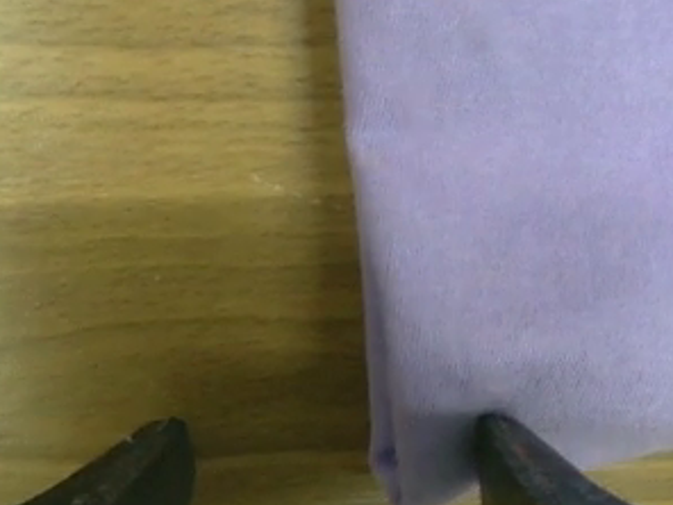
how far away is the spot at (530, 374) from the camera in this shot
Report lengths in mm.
~150 millimetres
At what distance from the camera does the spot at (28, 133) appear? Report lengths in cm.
~13.4 centimetres
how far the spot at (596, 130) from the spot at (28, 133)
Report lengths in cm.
~8.7 centimetres
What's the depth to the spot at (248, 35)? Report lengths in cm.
~13.7 centimetres
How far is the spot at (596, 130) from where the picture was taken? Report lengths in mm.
~143 millimetres
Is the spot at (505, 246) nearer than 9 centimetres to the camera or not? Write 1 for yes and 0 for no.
0
